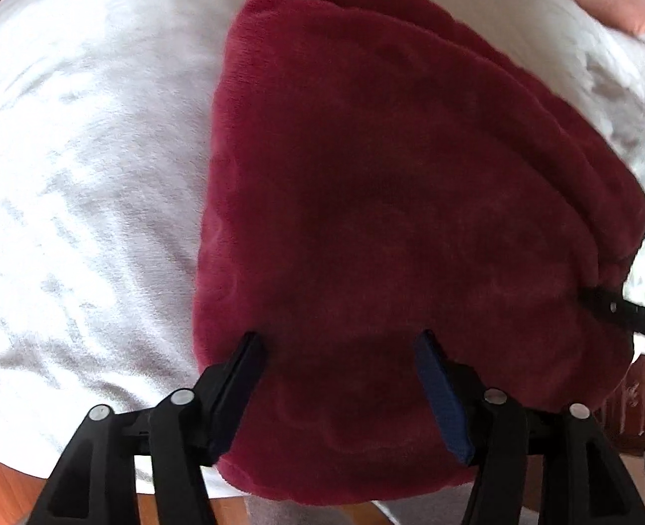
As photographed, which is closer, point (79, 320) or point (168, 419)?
point (168, 419)

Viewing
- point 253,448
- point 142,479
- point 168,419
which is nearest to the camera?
point 168,419

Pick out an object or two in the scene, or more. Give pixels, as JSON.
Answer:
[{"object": "white bed cover", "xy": [69, 153]}]

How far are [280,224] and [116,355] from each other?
16.1 centimetres

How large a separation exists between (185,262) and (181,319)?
0.04m

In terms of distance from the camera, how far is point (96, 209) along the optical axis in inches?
7.22

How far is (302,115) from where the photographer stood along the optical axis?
129mm

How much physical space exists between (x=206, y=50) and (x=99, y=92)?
10.6 centimetres

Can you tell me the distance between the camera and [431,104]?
14.5cm

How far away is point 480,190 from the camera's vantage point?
15.1 centimetres

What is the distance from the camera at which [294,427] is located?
127mm

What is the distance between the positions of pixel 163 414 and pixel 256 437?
7.4cm

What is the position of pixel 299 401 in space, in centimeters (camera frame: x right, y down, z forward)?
(-1.1, 6.2, 12.8)

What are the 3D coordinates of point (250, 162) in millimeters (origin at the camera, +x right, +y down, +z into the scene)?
(-32, -44, 129)

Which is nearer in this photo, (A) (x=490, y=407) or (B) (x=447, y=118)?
(A) (x=490, y=407)

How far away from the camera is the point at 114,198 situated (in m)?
0.18

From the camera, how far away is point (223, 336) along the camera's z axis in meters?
0.13

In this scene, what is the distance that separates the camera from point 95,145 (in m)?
0.19
